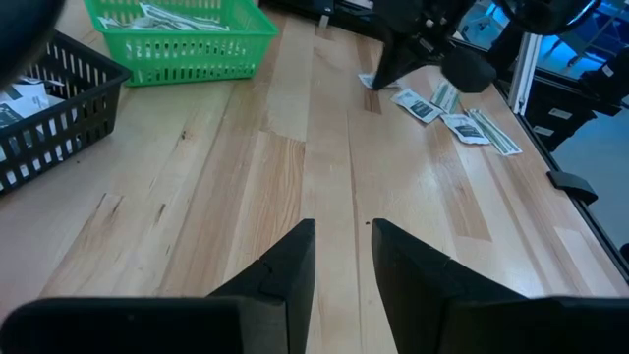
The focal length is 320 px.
<question>To centre the green bin at pixel (169, 57) in the shot, which way should the camera pan, right or left?</question>
<answer>left</answer>
<question>If the camera pans right, will the black bin at pixel (42, 139) drift toward the middle of the frame?</question>
<answer>no</answer>
